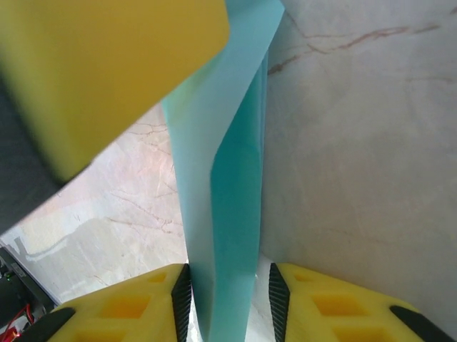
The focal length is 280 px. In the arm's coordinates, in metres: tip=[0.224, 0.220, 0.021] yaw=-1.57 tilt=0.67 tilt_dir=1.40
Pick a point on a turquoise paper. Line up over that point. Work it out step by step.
Turquoise paper: pixel (215, 112)
Spot straight below the gripper: (232, 274)
Gap right in the picture ≈ -0.008 m
Gap up in the picture ≈ 0.053 m
Picture right, in the arm's axes = (cos(yaw), sin(yaw)) = (cos(-1.57), sin(-1.57)) = (0.001, -1.000)
Picture up, in the arm's axes = (-sin(yaw), cos(yaw)) = (1.000, 0.001)
Move = gap right × picture right + gap up × picture up = -0.008 × (0.001, -1.000) + 0.053 × (1.000, 0.001) = (0.053, 0.008) m
Goal = tip + move = (0.224, 0.220) + (0.053, 0.008) = (0.277, 0.228) m
Length of the move = √(0.053² + 0.008²) = 0.054 m
Lined up before moving (within 0.02 m)? 0.054 ≥ 0.02, so no
